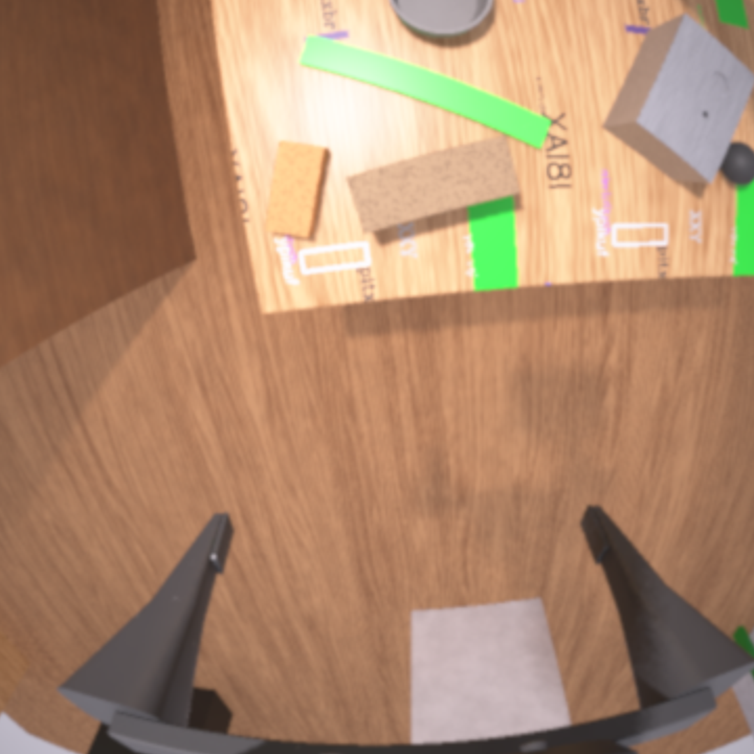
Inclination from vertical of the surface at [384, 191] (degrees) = 90
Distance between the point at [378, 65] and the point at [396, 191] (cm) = 11.1
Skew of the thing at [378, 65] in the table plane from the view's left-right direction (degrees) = 20
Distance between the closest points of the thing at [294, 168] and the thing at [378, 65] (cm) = 6.0
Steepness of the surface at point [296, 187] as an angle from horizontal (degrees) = 0
